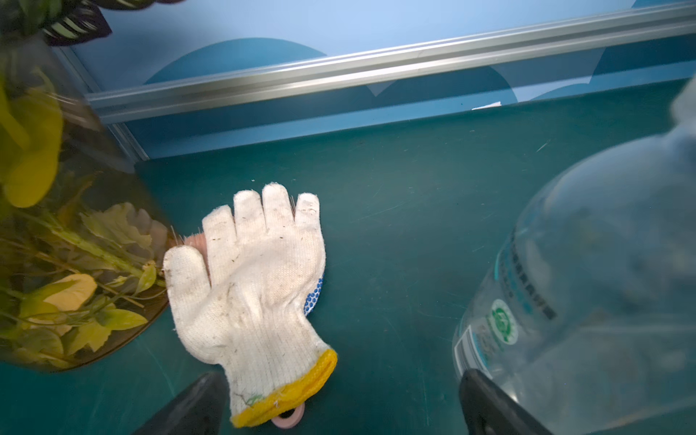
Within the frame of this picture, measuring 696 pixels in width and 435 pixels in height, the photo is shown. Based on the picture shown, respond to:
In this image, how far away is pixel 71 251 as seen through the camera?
0.512 ft

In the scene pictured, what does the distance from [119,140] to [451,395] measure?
50.3 centimetres

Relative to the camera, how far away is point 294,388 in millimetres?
140

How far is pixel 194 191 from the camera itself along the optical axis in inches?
12.03

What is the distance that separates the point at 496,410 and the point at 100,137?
253 millimetres

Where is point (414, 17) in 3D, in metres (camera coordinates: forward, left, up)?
(0.324, -0.095, 0.274)

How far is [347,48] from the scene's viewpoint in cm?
34.2

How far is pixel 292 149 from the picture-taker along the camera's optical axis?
1.139ft

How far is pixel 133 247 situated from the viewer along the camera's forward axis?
0.605 ft

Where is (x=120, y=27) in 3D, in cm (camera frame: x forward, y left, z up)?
(31.0, 28.3, 25.1)

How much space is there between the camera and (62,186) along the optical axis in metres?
0.142

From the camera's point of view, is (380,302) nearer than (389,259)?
Yes

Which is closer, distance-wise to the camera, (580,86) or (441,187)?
(441,187)

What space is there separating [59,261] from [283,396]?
16.3 cm

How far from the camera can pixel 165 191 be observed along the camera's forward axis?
0.315 metres

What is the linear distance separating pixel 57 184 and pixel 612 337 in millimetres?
255

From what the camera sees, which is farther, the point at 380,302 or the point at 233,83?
the point at 233,83

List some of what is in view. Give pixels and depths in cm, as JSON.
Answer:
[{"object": "glove", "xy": [256, 286], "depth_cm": 17.9}]
